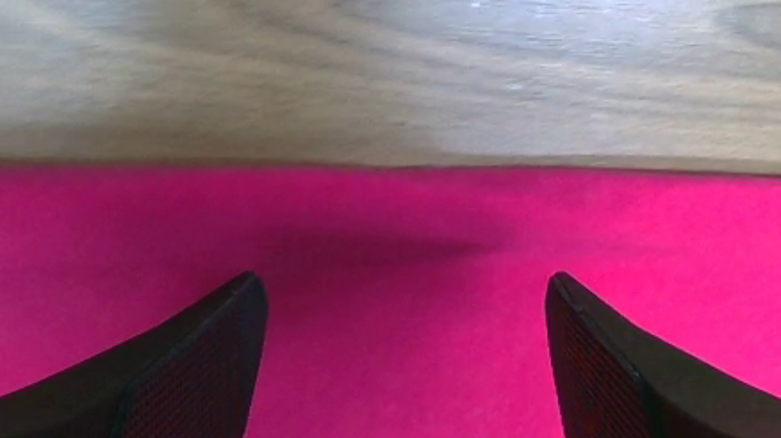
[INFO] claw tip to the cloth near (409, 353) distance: 2.9 cm
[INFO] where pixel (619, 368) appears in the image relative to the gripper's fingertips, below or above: below
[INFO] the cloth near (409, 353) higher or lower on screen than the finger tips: lower
